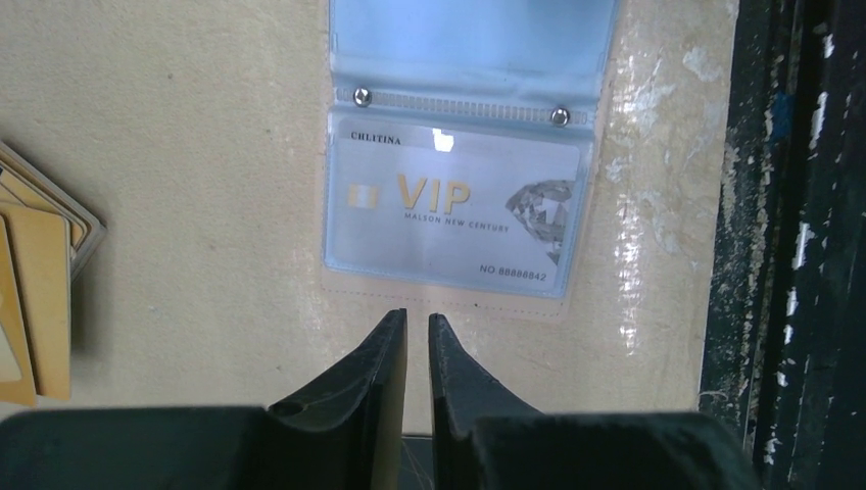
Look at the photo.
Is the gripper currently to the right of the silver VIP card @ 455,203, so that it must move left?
No.

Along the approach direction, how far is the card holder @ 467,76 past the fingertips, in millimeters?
71 mm.

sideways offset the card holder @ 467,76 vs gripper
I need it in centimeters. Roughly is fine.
2 cm right.

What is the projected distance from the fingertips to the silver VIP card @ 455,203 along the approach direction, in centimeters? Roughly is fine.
5 cm.

